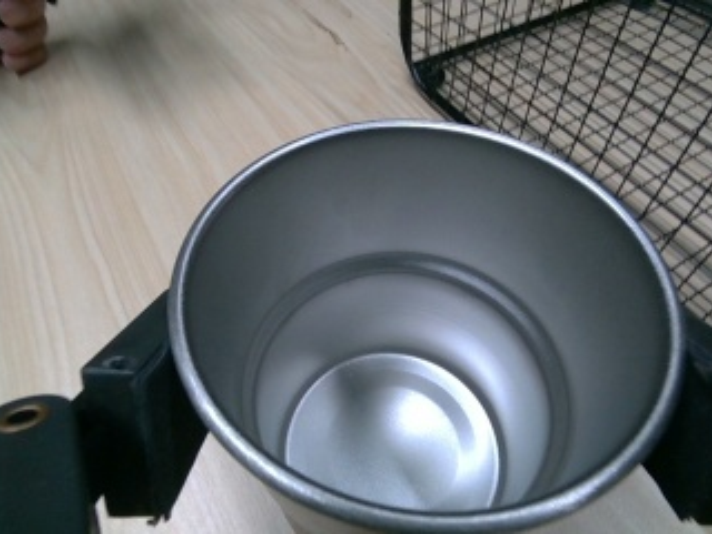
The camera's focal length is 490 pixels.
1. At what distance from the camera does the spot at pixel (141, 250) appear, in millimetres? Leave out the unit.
221
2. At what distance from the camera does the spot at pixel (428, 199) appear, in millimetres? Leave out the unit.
97
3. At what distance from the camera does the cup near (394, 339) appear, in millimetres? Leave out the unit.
126
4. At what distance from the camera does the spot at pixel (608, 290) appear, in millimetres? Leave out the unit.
78
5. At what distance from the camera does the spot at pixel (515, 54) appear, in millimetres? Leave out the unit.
304
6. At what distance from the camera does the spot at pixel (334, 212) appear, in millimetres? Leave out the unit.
97
